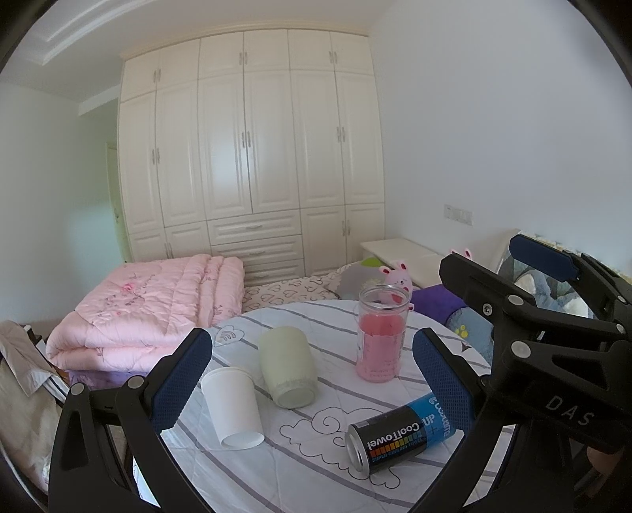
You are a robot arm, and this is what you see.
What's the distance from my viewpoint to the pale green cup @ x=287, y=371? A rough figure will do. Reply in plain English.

About 278 mm.

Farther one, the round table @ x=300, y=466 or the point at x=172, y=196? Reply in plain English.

It would be the point at x=172, y=196.

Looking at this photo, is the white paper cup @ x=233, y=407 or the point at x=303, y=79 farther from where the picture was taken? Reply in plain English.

It would be the point at x=303, y=79.

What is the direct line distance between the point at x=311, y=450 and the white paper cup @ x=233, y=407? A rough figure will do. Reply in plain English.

103 mm or so.

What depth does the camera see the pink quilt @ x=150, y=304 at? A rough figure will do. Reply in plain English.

It's 892 mm away.

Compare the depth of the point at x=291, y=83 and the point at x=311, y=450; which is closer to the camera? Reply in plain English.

The point at x=311, y=450 is in front.

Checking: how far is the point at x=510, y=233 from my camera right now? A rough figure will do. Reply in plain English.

I'd estimate 858 mm.

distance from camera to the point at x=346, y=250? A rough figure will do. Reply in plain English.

It's about 2195 mm away.

